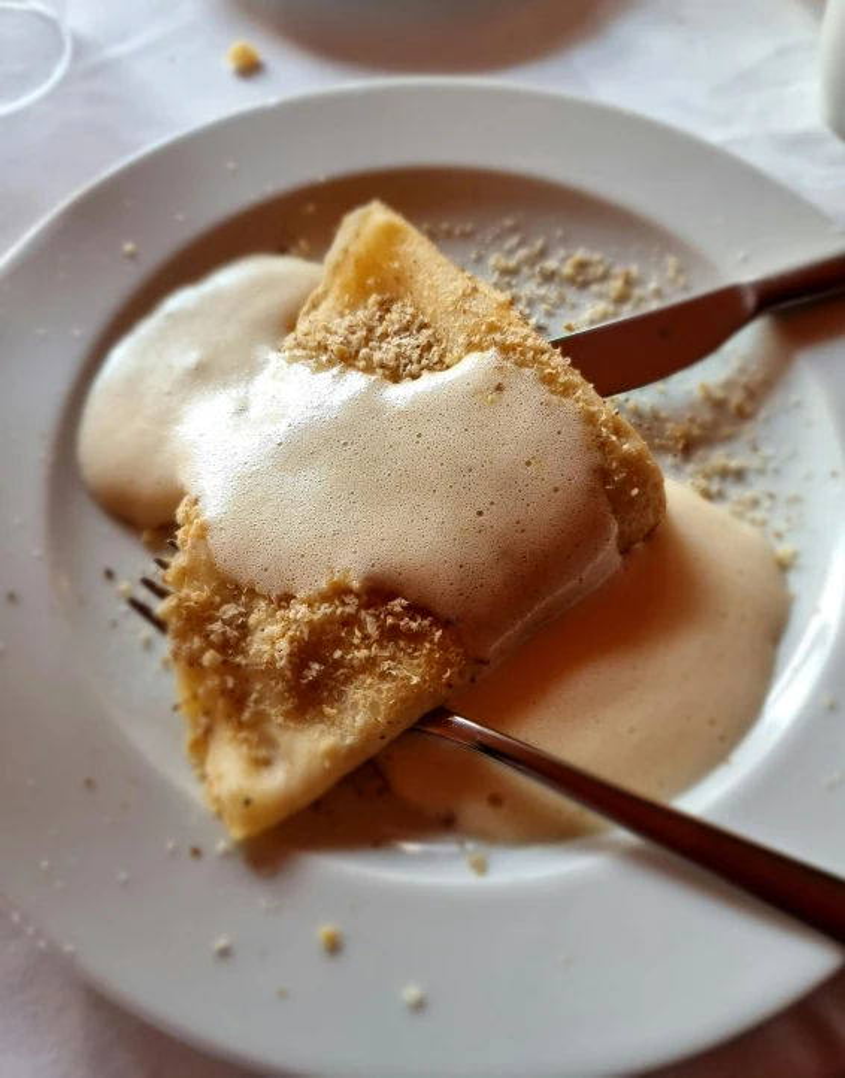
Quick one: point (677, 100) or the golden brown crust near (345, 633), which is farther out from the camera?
point (677, 100)
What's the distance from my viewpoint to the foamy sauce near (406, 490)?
around 30.9 centimetres
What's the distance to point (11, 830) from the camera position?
around 28.7 centimetres
